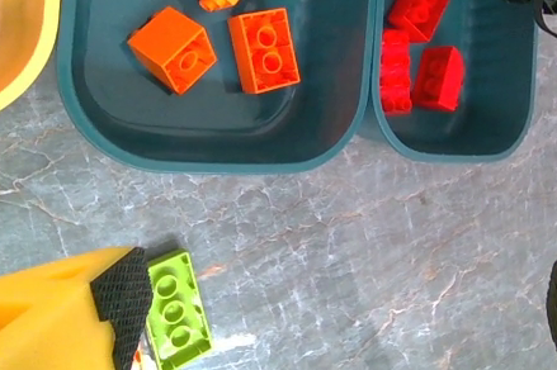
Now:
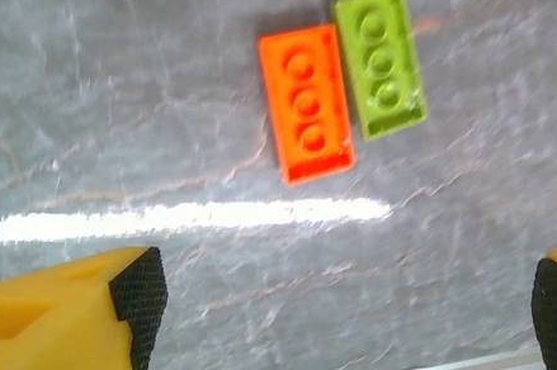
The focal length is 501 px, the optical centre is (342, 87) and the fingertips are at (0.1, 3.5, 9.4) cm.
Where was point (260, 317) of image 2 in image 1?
out of view
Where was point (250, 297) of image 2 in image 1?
out of view
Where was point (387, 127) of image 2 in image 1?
[178, 364]
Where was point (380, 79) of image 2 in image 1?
[173, 323]
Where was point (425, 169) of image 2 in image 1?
out of view
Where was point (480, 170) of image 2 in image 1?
out of view
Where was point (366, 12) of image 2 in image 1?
[160, 274]
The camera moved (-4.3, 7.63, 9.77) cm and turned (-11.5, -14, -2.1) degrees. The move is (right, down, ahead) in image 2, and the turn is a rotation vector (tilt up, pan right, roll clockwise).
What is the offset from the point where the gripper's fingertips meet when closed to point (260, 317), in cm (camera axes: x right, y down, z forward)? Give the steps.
In image 1: out of view, so can't triangulate
Depth ≈ 23.7 cm
Right of the camera = (x − centre x) × depth ÷ focal length = (260 − 342) × 23.7 ÷ 501 = -3.9 cm
Down from the camera = (y − centre y) × depth ÷ focal length = (317 − 87) × 23.7 ÷ 501 = 10.9 cm
Offset = (right, down, depth) − fingertips = (-3.9, 10.9, 23.7) − (0.1, 3.5, 9.4) = (-4.0, 7.4, 14.3) cm
Is that point where the fingertips would close? no
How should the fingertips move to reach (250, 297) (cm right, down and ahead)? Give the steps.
In image 1: out of view, so can't triangulate
Depth ≈ 23.3 cm
Right of the camera = (x − centre x) × depth ÷ focal length = (250 − 342) × 23.3 ÷ 501 = -4.3 cm
Down from the camera = (y − centre y) × depth ÷ focal length = (297 − 87) × 23.3 ÷ 501 = 9.8 cm
Offset = (right, down, depth) − fingertips = (-4.3, 9.8, 23.3) − (0.1, 3.5, 9.4) = (-4.4, 6.3, 13.9) cm
Is that point where the fingertips would close? no
